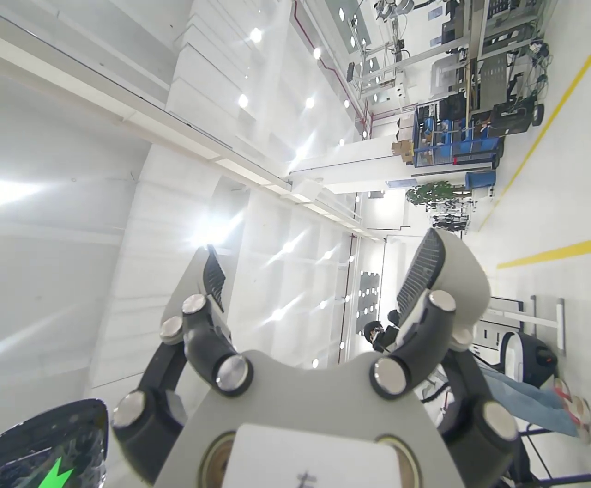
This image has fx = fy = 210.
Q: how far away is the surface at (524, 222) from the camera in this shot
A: roughly 2.89 metres
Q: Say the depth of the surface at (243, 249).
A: roughly 5.00 metres
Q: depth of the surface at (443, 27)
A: roughly 3.33 metres
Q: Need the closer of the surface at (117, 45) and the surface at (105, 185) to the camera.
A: the surface at (117, 45)
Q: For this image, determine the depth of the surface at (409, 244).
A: roughly 7.22 metres
